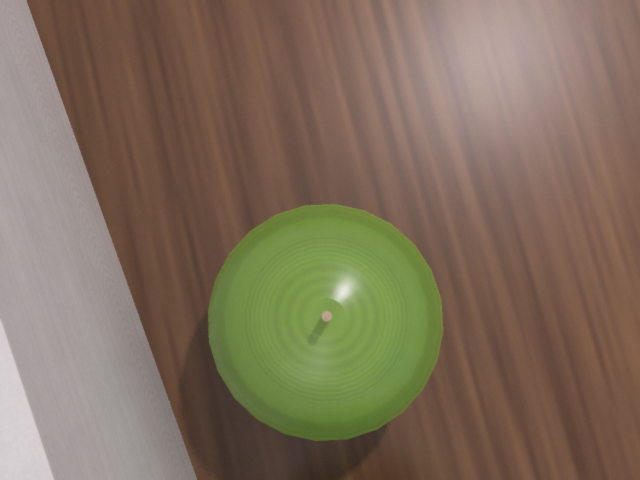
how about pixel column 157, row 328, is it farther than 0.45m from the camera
No
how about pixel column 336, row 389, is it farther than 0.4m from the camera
No
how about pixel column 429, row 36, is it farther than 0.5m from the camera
No
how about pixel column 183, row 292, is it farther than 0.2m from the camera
Yes
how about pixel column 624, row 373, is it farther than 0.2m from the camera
Yes
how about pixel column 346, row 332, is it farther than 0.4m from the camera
No
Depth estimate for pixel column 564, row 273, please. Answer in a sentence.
Pixel column 564, row 273 is at a depth of 0.267m.
